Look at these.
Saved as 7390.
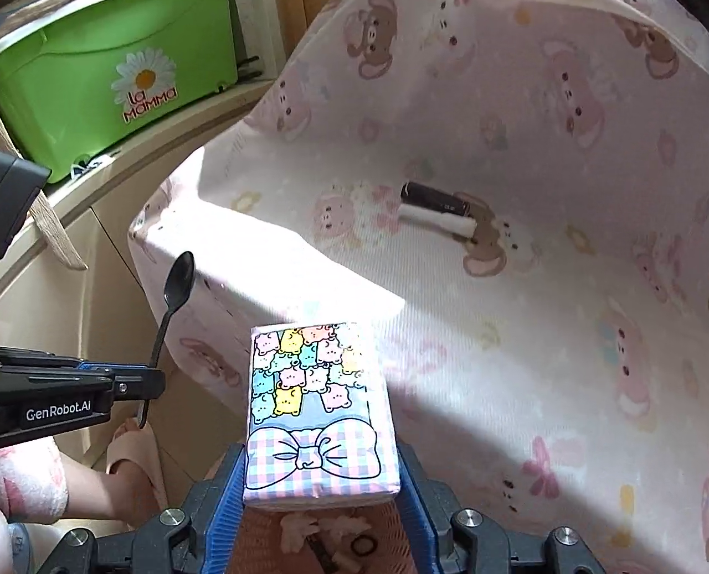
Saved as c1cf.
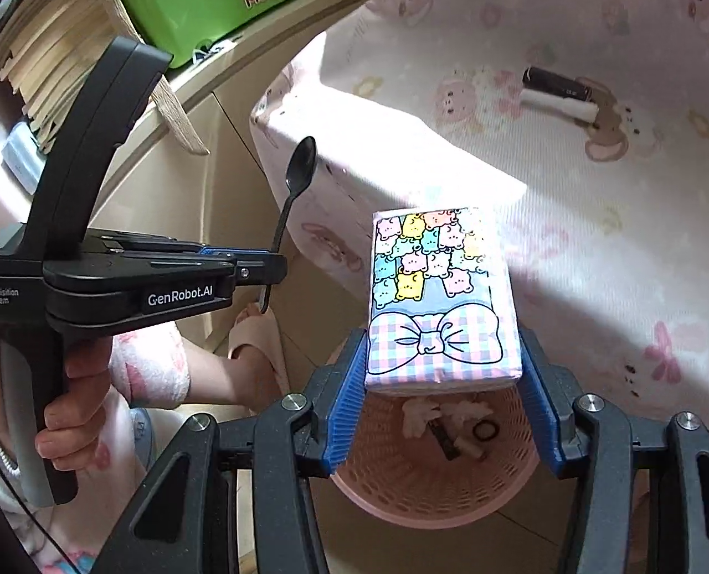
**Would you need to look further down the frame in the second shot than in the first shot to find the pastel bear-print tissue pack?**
No.

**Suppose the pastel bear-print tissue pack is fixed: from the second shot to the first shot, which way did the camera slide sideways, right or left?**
Right.

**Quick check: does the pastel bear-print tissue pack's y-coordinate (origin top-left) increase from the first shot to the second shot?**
No.

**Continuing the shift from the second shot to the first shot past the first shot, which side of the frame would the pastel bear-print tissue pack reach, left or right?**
Left.

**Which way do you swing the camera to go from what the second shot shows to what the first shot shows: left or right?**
Right.

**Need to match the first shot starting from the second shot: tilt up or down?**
Up.

